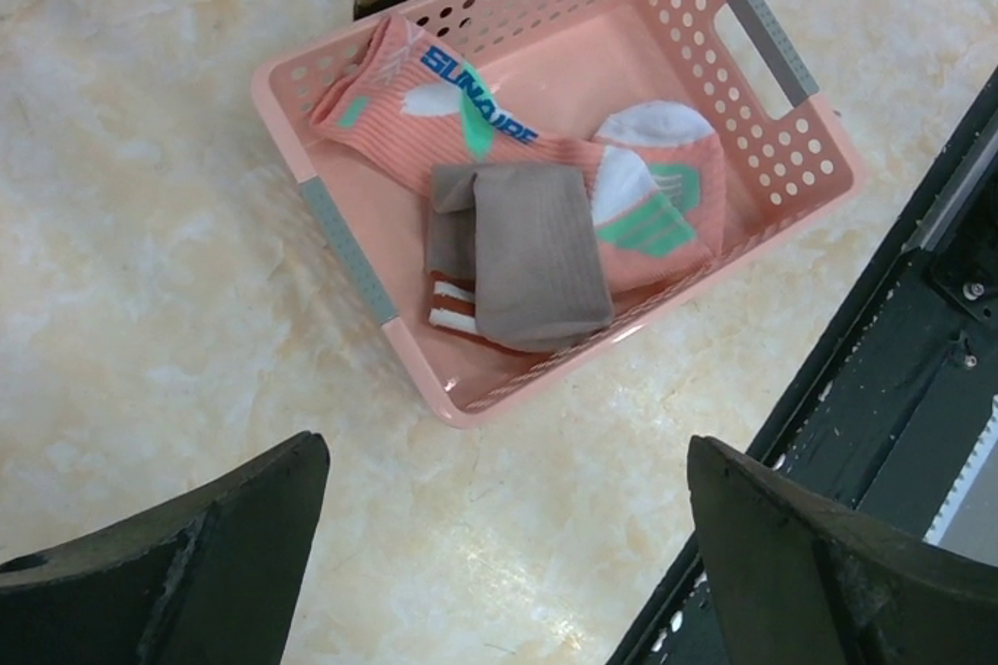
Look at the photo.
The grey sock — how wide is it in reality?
10.1 cm
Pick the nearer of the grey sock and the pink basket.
the grey sock
